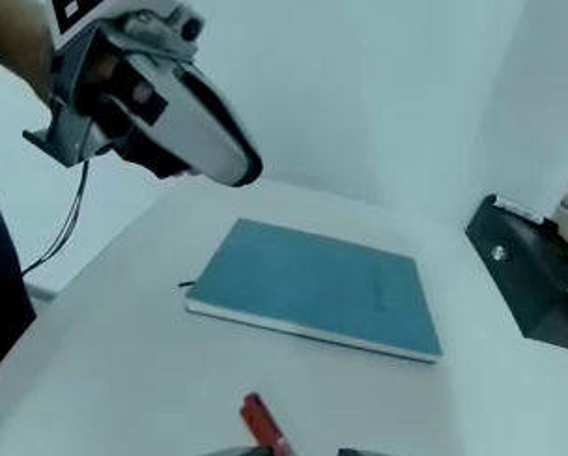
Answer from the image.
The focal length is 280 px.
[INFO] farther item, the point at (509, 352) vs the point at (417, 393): the point at (509, 352)
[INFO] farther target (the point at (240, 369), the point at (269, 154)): the point at (269, 154)
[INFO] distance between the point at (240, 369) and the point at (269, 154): 384mm
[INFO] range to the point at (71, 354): 166mm
